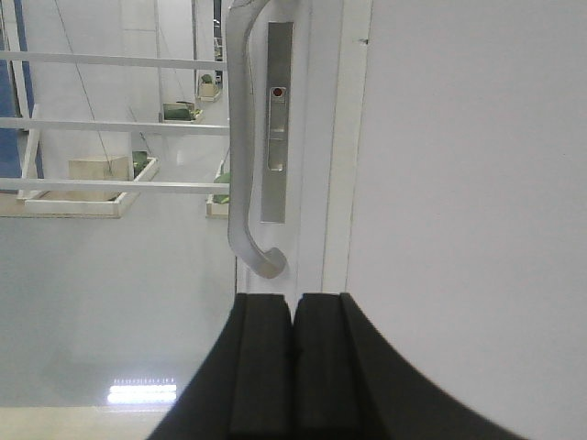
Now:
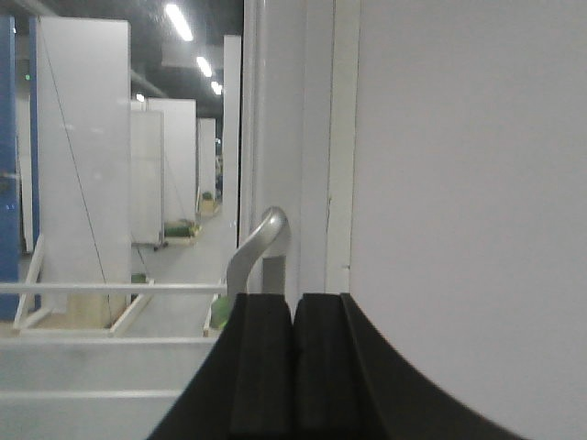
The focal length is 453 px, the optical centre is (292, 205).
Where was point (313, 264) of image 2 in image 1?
[327, 26]
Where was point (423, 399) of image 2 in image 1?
on the gripper
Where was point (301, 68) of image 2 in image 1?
out of view
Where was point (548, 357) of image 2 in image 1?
[582, 148]
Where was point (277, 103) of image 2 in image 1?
out of view
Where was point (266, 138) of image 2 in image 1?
out of view
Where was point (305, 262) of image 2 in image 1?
[318, 23]
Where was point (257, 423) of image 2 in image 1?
on the gripper
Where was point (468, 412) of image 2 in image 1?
on the gripper
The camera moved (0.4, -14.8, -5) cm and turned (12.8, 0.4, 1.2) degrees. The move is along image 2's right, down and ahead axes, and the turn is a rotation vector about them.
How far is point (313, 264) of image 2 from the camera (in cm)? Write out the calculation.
In image 1: (327, 26)
Lens distortion: small
Without the rotation = (327, 26) rotated by (-12.8, -0.4, -1.2) degrees = (319, 135)
Parallax in y = 135 − 264 = -129 px
Pixels from centre = 135 − 205 = -70 px
Depth = (focal length × move down − pixels from centre × move ahead) ÷ parallax = (453 × (-14.8) − (-70) × (-5)) ÷ (-129) = (-6704.4 − 350) ÷ (-129) = -7054.4 ÷ (-129) = 54.7 cm
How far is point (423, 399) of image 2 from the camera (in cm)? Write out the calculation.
In image 1: it moves with the camera, so can't triangulate
Depth ≈ 7.6 cm
